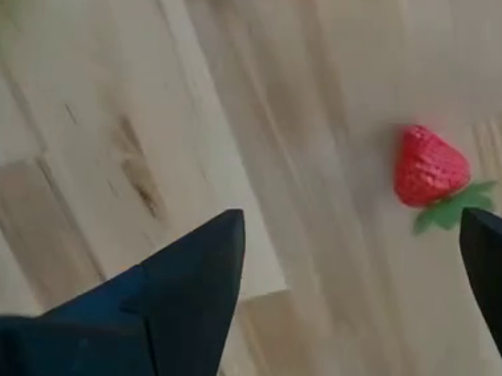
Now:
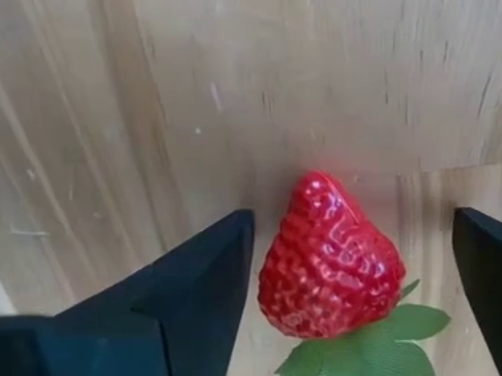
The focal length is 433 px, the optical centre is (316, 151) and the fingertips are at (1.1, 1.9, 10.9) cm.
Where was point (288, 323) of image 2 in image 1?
[411, 201]
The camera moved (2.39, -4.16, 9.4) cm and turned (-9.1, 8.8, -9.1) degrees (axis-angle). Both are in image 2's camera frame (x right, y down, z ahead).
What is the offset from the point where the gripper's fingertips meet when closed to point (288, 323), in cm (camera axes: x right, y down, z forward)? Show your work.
Match in image 1: (411, 201)
Lens distortion: small
With the camera's turn undone = (411, 201) rotated by (9.1, -8.8, 9.1) degrees = (339, 141)
Parallax in y = 141 - 323 = -182 px
Pixels from centre = 141 - 151 = -10 px
Depth = (focal length · move down - pixels from centre · move ahead) / parallax = (433 · (-4.16) - (-10) · 9.4) / (-182) = (-1801.28 - (-94)) / (-182) = -1707.28 / (-182) = 9.4 cm
Right of the camera = (x - centre x) · depth / focal length = (288 - 316) · 9.4 / 433 = -0.6 cm
Down from the camera = (y - centre y) · depth / focal length = (323 - 151) · 9.4 / 433 = 3.7 cm
Offset = (right, down, depth) - fingertips = (-0.6, 3.7, 9.4) - (1.1, 1.9, 10.9) = (-1.7, 1.8, -1.5) cm
Would the fingertips close on that exact spot? maybe
